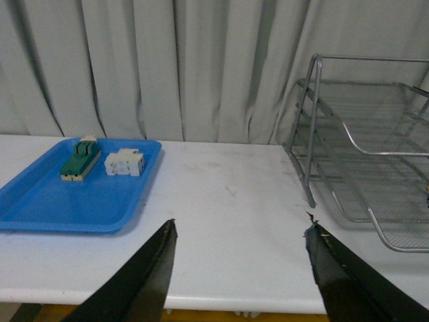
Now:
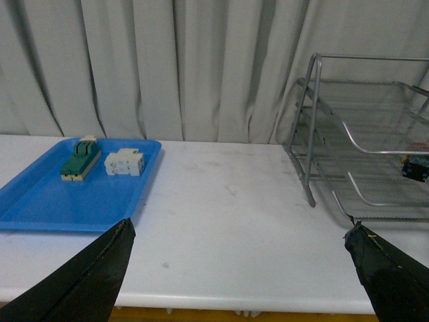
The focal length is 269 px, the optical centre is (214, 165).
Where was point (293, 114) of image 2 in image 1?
[293, 115]
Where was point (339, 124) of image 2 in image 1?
[339, 125]
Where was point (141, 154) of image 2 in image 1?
[141, 154]
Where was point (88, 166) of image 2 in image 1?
[88, 166]
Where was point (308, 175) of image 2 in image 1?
[308, 176]
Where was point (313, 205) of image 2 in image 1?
[313, 206]
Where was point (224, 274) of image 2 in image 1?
[223, 275]
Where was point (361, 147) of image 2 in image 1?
[361, 148]
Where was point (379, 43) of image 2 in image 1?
[379, 44]
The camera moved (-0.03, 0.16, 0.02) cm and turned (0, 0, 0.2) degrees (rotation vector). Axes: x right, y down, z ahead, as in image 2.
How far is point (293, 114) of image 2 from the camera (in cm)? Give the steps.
In image 1: (293, 115)
Lens distortion: small
With the camera's turn undone = (293, 115) rotated by (0, 0, -0.2) degrees = (293, 115)
Parallax in y = 115 − 114 = 1 px, too small to triangulate
Depth ≈ 69.9 cm
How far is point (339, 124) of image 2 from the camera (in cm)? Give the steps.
In image 1: (339, 125)
Lens distortion: small
With the camera's turn undone = (339, 125) rotated by (0, 0, -0.2) degrees = (339, 125)
Parallax in y = 125 − 124 = 1 px, too small to triangulate
Depth ≈ 42.3 cm
